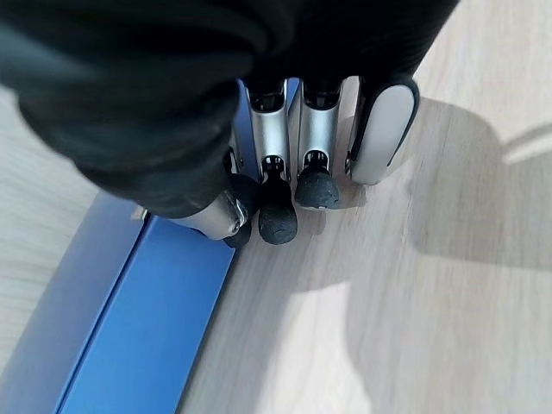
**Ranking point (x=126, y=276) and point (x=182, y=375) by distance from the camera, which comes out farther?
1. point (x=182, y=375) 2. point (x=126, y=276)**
1

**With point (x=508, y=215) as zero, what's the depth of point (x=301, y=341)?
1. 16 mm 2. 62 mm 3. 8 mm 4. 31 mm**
4

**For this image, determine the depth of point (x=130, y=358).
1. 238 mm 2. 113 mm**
2

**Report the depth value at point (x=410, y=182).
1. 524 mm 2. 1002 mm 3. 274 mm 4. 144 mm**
4

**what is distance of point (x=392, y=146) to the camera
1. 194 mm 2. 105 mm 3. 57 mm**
2

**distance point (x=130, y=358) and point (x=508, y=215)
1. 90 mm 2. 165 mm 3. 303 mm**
2

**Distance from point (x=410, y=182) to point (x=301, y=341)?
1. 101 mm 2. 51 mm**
1

